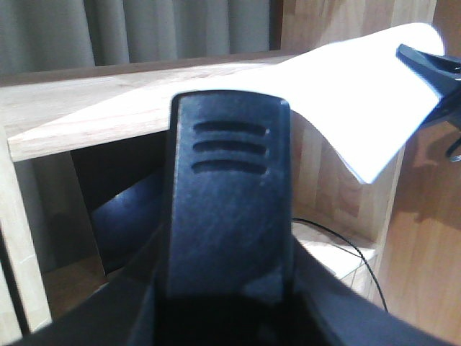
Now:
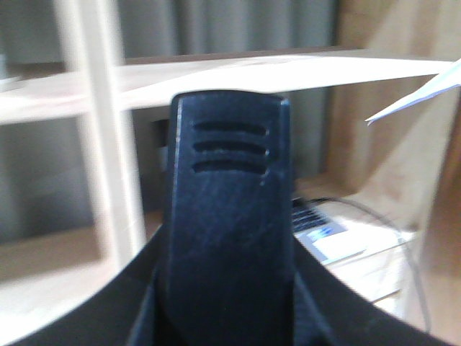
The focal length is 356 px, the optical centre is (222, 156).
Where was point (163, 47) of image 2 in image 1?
[77, 59]
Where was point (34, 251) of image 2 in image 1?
out of view
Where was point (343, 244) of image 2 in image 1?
hidden
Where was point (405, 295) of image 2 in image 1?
hidden
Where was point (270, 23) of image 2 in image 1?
[204, 27]
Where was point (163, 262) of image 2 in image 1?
on the gripper
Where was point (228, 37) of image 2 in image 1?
[157, 43]
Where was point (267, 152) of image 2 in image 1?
moved
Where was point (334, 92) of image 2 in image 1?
hidden
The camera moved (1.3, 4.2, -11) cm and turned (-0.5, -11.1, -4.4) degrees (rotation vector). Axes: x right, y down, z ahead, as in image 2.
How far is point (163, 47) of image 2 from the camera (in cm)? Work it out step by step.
Match in image 1: (77, 59)
Lens distortion: small
Without the rotation = (77, 59) rotated by (0.5, 11.1, 4.4) degrees = (159, 53)
Parallax in y = 53 - 47 = 6 px, too small to triangulate
Estimated depth: about 73.4 cm
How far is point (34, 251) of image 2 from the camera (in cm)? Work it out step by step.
Match in image 1: out of view, so can't triangulate
Estimated depth: about 68.0 cm
